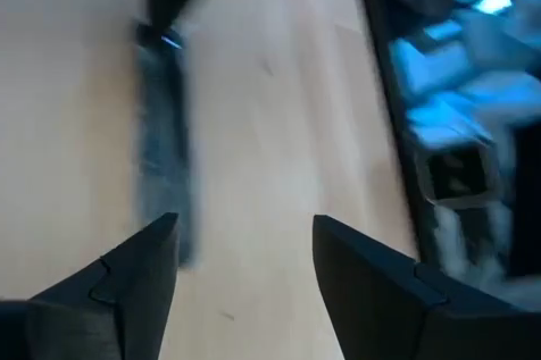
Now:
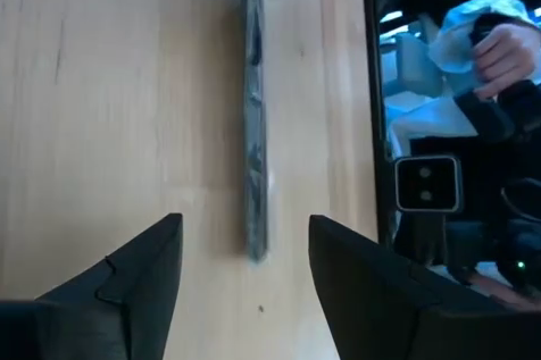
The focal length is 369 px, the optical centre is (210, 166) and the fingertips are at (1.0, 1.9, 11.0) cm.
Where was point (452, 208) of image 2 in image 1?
[483, 193]
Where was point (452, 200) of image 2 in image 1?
[483, 185]
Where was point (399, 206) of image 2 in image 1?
[427, 199]
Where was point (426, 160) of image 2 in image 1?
[454, 151]
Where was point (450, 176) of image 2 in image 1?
[479, 163]
